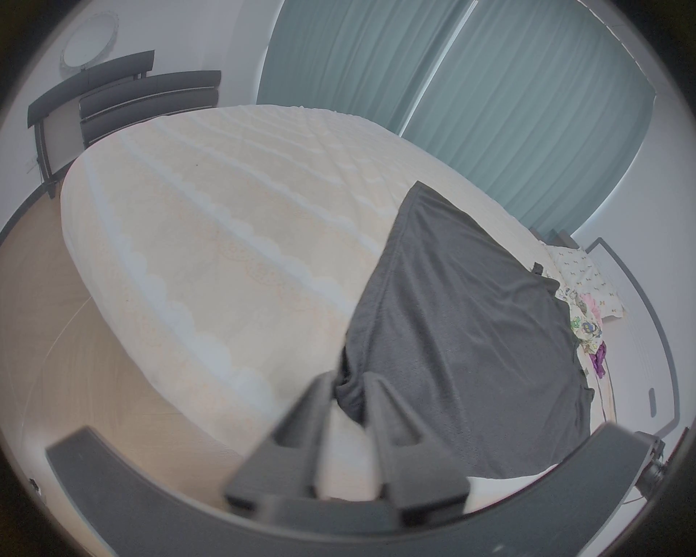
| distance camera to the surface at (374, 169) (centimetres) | 32.4 |
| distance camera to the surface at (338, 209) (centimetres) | 20.0 |
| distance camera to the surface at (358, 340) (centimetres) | 12.0 |
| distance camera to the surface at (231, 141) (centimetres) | 22.9 |
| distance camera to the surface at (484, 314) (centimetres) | 19.9 |
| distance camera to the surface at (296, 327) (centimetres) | 10.9 |
